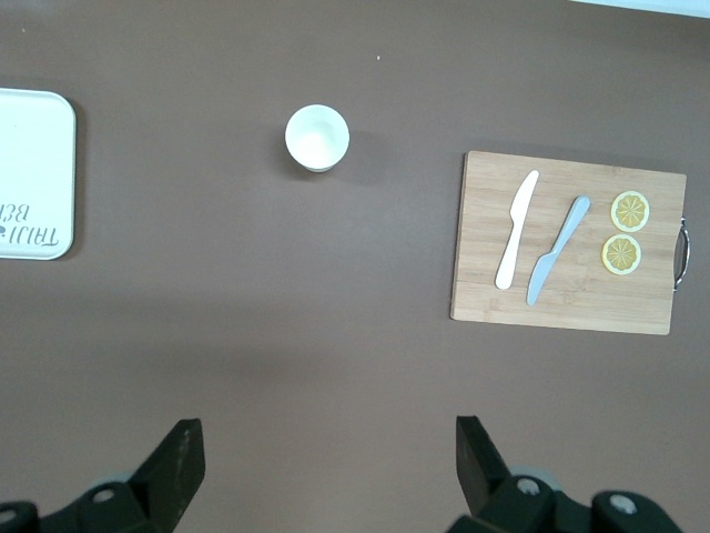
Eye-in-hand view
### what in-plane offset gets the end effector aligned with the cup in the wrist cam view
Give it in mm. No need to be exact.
Move the gripper 37 millimetres left and 188 millimetres up.

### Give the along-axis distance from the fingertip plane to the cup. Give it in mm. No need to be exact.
Estimated 400 millimetres.

